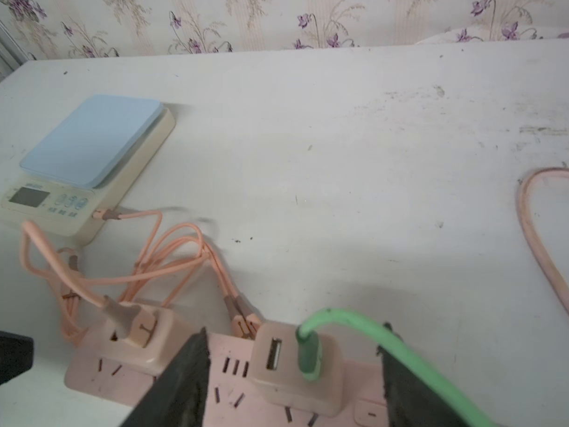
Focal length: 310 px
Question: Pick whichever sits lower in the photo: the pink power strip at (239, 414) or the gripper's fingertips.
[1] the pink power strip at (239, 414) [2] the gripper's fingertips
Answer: [1] the pink power strip at (239, 414)

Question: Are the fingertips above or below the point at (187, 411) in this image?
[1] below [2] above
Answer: [2] above

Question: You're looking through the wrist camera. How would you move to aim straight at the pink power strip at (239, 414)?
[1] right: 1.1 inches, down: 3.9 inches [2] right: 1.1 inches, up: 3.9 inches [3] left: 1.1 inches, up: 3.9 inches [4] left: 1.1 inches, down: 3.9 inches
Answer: [4] left: 1.1 inches, down: 3.9 inches

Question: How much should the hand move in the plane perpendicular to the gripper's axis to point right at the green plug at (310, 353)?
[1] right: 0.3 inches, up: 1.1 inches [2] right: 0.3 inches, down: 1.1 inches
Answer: [2] right: 0.3 inches, down: 1.1 inches

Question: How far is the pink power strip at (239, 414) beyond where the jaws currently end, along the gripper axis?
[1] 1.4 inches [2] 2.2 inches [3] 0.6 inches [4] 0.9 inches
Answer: [1] 1.4 inches

